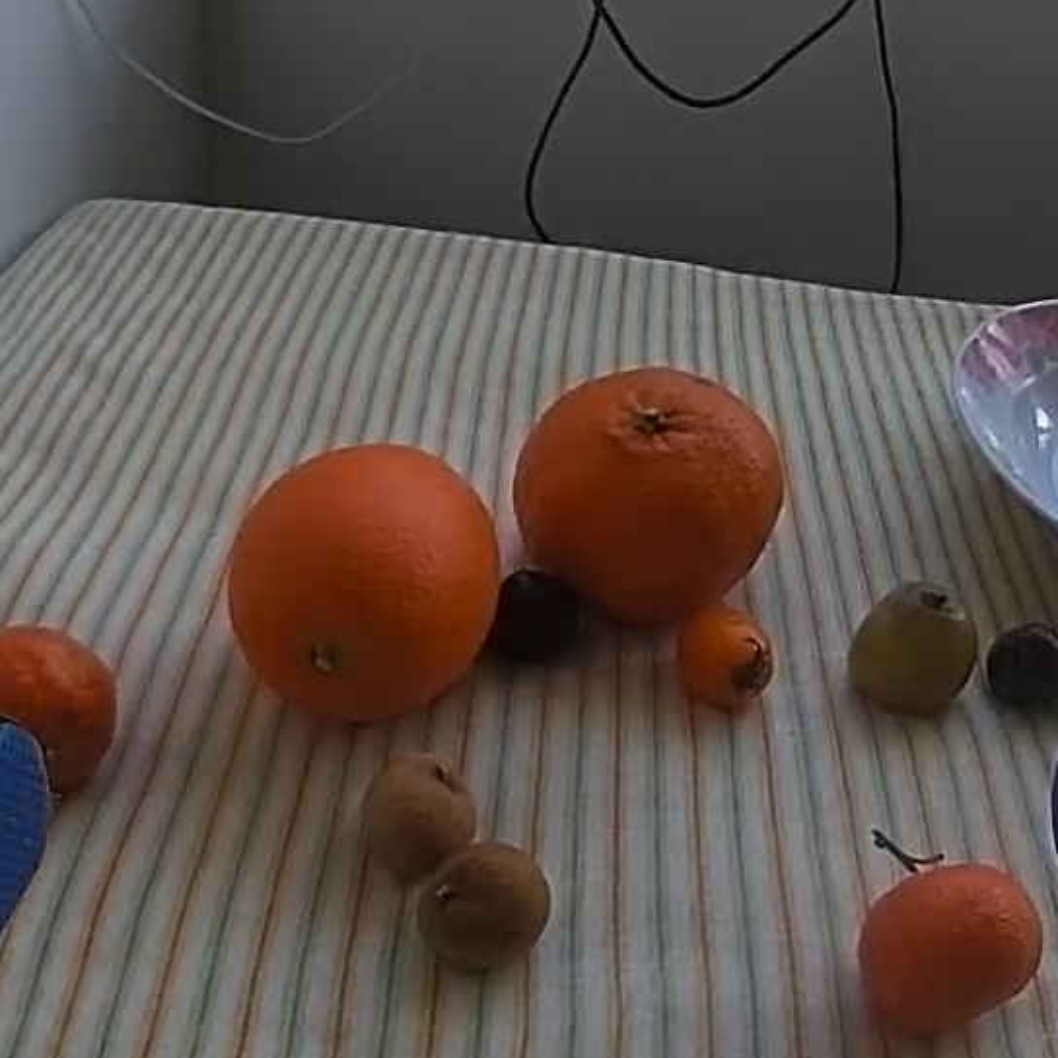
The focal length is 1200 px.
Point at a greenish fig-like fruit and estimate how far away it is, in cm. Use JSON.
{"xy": [913, 646], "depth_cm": 29.1}
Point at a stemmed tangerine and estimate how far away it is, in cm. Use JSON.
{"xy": [950, 942], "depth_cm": 20.5}
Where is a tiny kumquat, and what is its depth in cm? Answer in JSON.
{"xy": [728, 652], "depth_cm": 29.0}
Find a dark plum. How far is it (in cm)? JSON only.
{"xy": [533, 615], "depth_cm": 30.8}
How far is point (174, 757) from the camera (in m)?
0.268
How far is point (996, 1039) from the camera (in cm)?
21.4
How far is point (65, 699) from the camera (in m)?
0.246
